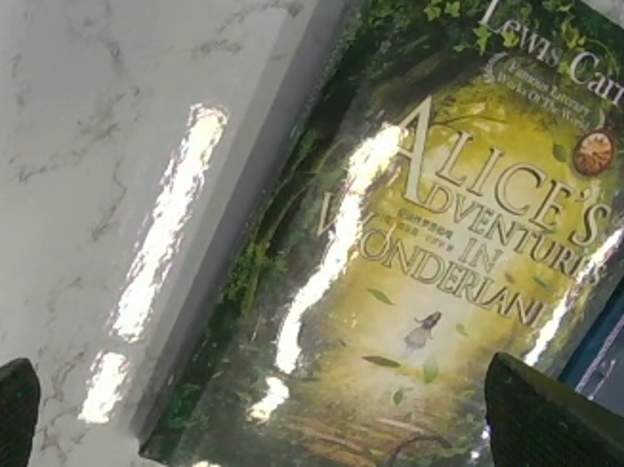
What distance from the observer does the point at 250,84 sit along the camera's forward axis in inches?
10.14

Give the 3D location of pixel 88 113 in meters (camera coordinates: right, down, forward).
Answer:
(-0.072, -0.039, 0.239)

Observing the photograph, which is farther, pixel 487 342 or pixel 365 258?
pixel 487 342

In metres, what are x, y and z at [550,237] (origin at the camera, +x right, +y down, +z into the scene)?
(0.090, 0.002, 0.288)

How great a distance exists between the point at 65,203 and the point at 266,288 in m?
0.075

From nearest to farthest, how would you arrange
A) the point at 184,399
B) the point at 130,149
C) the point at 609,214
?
the point at 130,149 < the point at 184,399 < the point at 609,214

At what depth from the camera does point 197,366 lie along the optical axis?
26.8cm

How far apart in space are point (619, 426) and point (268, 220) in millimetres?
165

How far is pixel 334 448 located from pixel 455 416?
5.1 centimetres

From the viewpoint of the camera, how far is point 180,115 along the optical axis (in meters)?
0.251

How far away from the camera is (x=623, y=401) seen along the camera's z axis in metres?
0.328

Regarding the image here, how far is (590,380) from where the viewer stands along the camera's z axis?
1.041 feet

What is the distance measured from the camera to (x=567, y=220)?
11.34 inches

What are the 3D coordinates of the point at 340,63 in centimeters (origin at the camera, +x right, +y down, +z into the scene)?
(0.9, -5.5, 24.9)

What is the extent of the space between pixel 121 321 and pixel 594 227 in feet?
0.597

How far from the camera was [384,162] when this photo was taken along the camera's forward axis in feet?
0.860

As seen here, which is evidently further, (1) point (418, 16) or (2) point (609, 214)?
(2) point (609, 214)

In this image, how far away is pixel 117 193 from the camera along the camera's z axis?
0.824ft

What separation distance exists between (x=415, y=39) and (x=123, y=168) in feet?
0.347

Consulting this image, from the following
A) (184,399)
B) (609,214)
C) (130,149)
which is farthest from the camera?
(609,214)

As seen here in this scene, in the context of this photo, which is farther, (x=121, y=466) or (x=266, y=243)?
(x=121, y=466)

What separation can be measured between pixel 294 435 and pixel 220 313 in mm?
61

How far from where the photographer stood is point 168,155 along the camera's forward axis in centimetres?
25.4
